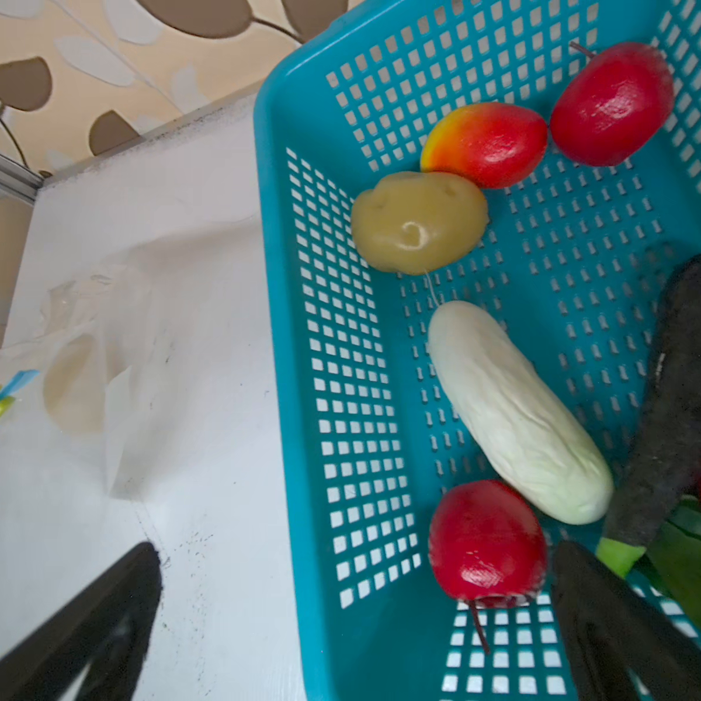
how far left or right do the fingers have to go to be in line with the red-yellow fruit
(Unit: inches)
Right by 3.4 inches.
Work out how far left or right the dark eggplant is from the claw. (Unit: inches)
Right by 6.1 inches.
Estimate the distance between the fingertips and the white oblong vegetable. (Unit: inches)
Approximately 5.4 inches.
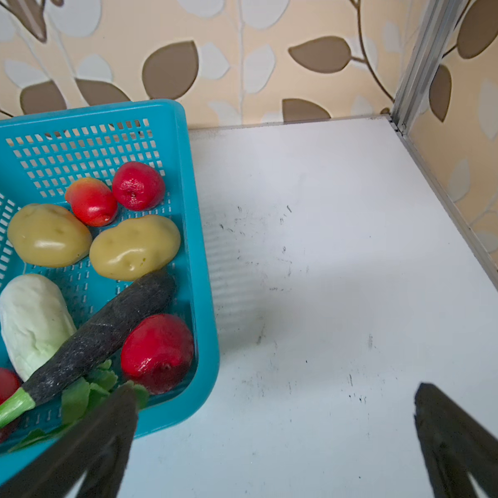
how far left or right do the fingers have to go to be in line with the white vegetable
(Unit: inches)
Left by 8.5 inches.
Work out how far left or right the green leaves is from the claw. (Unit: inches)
Left by 5.7 inches.
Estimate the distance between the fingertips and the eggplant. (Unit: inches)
Approximately 8.2 inches.
